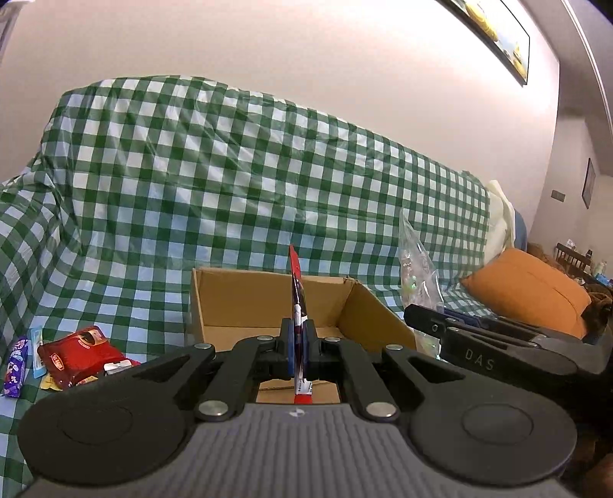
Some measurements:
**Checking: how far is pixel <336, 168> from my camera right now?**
From the viewpoint of this photo, pixel <336, 168> is 68.3 cm away.

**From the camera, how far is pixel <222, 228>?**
From the viewpoint of this photo, pixel <222, 228> is 59.5 cm away.

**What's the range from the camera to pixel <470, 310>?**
Pixel <470, 310> sits 79.6 cm from the camera.

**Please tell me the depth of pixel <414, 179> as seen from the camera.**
Judging by eye, pixel <414, 179> is 79.2 cm from the camera.

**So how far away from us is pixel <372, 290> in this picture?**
Looking through the camera, pixel <372, 290> is about 76.2 cm away.

